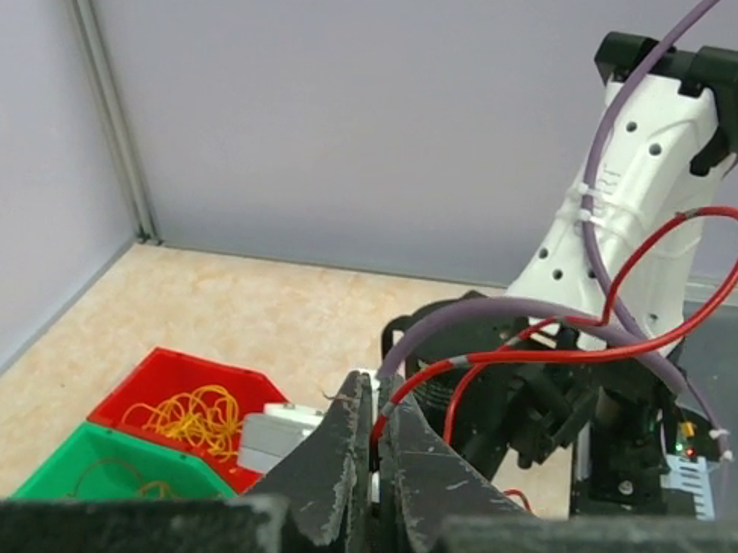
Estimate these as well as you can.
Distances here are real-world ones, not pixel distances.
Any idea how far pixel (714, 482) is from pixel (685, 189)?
around 34.5 centimetres

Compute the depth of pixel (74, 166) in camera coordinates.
around 96.3 centimetres

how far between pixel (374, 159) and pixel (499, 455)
around 63.9 centimetres

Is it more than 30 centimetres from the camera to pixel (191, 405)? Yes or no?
yes

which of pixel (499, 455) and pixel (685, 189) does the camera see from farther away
pixel (685, 189)

